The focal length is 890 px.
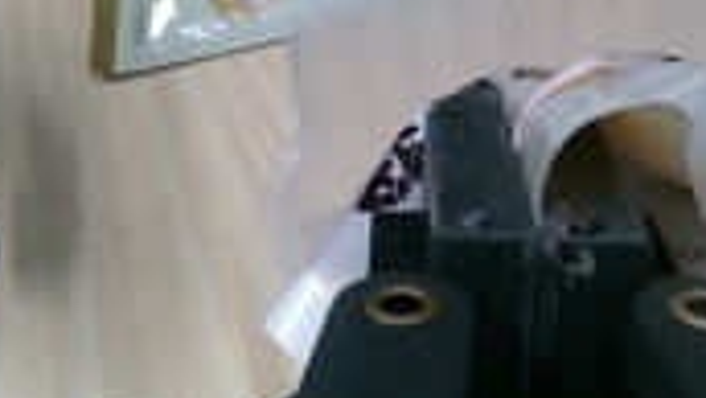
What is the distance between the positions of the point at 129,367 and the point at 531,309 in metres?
0.217

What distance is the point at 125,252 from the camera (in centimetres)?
30.0

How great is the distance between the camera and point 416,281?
76mm

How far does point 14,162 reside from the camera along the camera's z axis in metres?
0.329

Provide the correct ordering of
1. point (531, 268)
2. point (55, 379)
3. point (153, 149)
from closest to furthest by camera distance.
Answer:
point (531, 268) → point (55, 379) → point (153, 149)

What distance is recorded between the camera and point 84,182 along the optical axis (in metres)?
0.319

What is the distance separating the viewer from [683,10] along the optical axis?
24.1 centimetres

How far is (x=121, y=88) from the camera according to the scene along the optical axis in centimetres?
34.2

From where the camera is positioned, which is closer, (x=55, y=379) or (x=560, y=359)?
(x=560, y=359)

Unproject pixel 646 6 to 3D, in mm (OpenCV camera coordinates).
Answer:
(83, -55, 243)

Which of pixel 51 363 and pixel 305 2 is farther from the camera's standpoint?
pixel 305 2

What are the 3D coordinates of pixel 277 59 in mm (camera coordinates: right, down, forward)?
(-28, -54, 338)

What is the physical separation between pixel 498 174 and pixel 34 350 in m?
0.231

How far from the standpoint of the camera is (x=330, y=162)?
0.249 m

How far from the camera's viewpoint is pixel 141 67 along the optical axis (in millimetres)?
342

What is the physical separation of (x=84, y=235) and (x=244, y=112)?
0.226 ft

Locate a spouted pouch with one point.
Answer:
[613, 141]

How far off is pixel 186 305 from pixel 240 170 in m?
0.051
